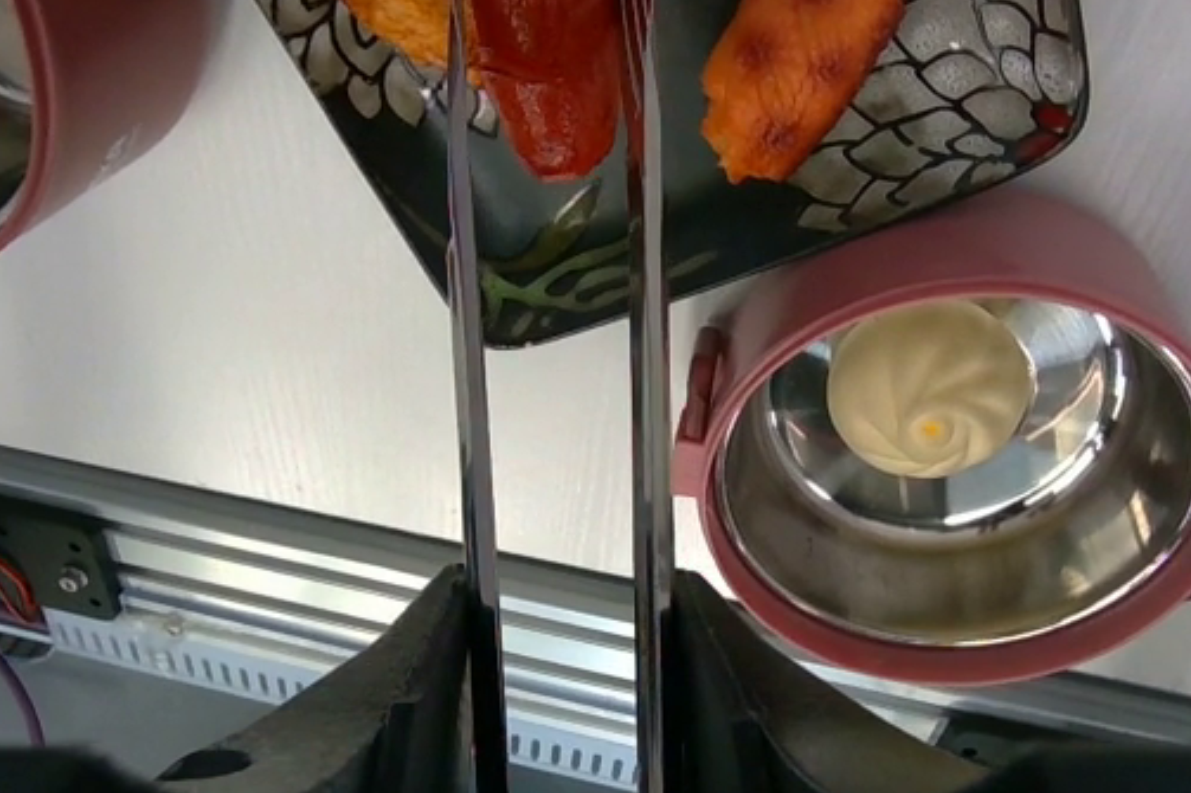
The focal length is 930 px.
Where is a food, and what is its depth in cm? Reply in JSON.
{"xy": [808, 31], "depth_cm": 22.7}
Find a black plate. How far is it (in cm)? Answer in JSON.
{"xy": [971, 98], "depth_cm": 23.8}
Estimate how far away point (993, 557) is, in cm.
31.4
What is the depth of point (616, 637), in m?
0.421
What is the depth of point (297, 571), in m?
0.439
